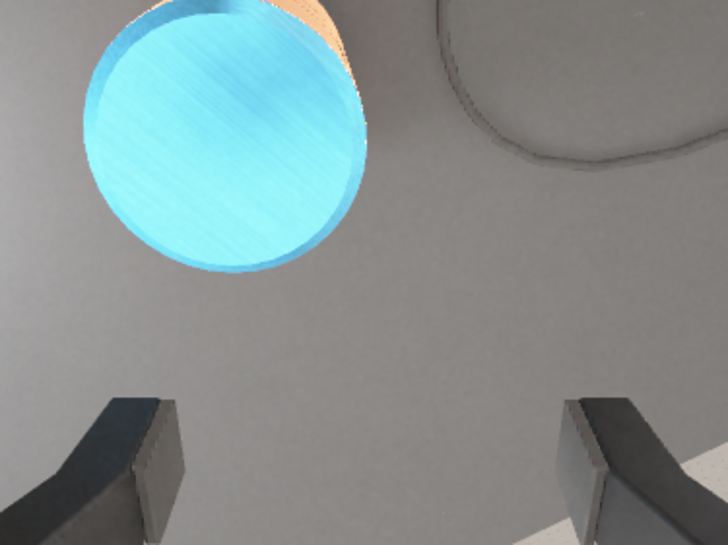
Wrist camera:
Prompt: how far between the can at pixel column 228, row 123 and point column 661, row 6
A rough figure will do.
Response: 19 centimeters.

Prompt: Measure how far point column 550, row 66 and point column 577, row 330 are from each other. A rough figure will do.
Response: 12 centimeters.

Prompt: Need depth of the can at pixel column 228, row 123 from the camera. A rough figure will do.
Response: 19 centimeters.

